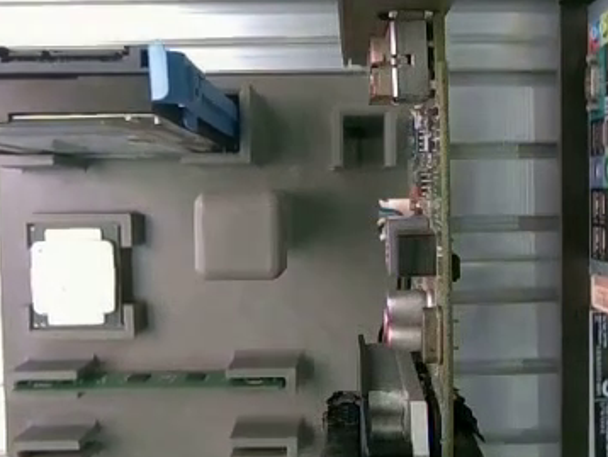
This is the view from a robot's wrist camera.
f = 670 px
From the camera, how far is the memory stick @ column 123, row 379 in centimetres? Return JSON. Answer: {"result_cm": 35.4}
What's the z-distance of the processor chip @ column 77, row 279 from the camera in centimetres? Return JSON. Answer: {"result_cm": 35.2}
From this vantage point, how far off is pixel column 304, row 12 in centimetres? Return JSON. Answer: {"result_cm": 36.0}
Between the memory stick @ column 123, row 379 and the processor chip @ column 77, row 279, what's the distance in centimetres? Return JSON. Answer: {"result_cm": 5.6}
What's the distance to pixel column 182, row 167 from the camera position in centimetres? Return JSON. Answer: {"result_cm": 36.1}
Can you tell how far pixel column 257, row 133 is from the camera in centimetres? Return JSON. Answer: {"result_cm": 33.7}
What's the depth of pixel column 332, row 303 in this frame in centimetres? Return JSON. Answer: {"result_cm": 36.2}
